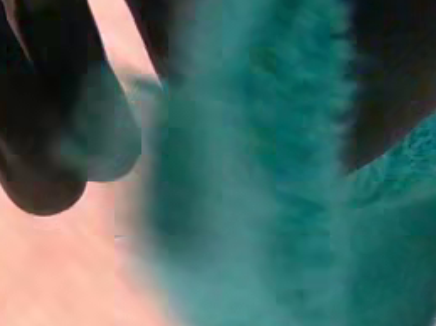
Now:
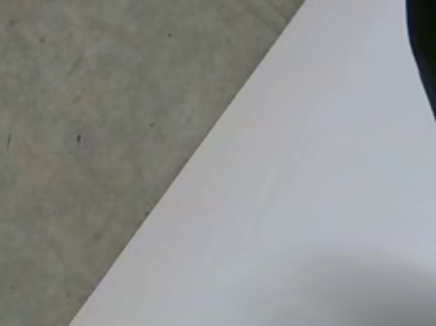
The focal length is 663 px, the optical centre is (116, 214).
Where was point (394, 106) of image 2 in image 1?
out of view
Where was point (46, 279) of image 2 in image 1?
out of view
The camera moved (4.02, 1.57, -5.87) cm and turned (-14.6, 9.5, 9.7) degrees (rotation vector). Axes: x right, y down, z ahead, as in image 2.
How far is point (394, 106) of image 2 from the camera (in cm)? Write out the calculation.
In image 1: out of view, so can't triangulate
Depth by eye ≈ 36.6 cm
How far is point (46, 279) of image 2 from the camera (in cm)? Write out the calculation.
In image 1: out of view, so can't triangulate
Depth by eye ≈ 64.7 cm
